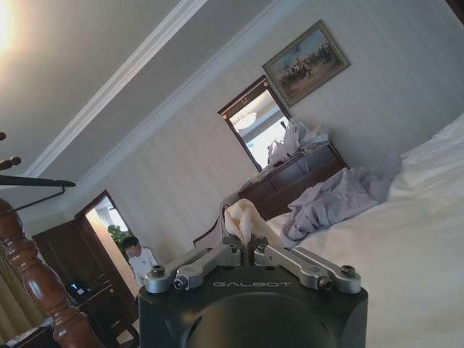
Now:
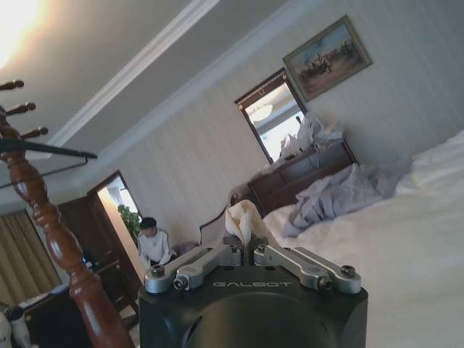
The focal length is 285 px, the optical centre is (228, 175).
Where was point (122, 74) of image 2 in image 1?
[101, 93]
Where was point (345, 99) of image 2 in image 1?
[327, 102]
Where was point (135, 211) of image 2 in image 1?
[126, 230]
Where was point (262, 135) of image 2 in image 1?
[248, 143]
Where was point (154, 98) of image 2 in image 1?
[137, 114]
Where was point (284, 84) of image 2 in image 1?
[266, 91]
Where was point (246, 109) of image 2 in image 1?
[231, 119]
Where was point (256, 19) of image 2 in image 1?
[232, 29]
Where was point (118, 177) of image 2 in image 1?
[106, 197]
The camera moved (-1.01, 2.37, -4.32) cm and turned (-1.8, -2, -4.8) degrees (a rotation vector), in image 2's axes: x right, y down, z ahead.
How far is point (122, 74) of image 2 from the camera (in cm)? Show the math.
Same point in image 1: (101, 93)
Lens distortion: small
Without the rotation = (101, 93) rotated by (1.8, 2, 4.8) degrees = (119, 75)
Parallax in x = 119 − 122 = -3 px, too small to triangulate
Depth by eye ≈ 315.0 cm
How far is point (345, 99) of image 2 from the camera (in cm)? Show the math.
Same point in image 1: (327, 102)
Lens distortion: small
Without the rotation = (327, 102) rotated by (1.8, 2, 4.8) degrees = (345, 101)
Parallax in y = 101 − 99 = 2 px, too small to triangulate
Depth by eye ≈ 322.1 cm
